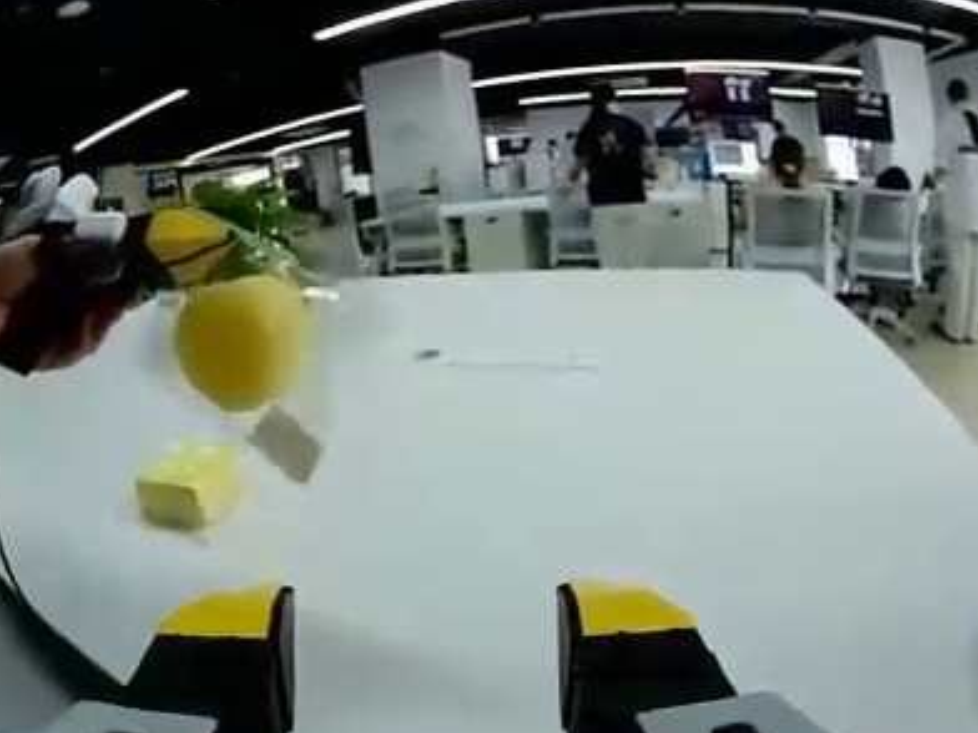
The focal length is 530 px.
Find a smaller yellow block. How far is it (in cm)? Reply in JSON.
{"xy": [188, 489], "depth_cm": 41.3}
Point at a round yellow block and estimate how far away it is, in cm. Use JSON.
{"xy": [245, 327], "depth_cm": 26.6}
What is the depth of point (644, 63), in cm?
515.7
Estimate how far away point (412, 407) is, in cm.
60.7
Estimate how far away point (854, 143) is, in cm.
236.0
